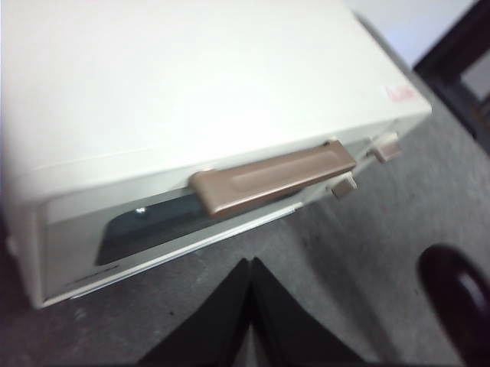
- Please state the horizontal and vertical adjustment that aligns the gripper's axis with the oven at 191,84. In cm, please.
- Left by 3.9 centimetres and up by 5.3 centimetres
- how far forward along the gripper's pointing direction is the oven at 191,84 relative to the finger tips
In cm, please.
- Roughly 12.4 centimetres
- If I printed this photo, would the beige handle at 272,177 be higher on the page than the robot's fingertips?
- Yes
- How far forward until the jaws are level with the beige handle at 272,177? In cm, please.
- Roughly 10.7 centimetres
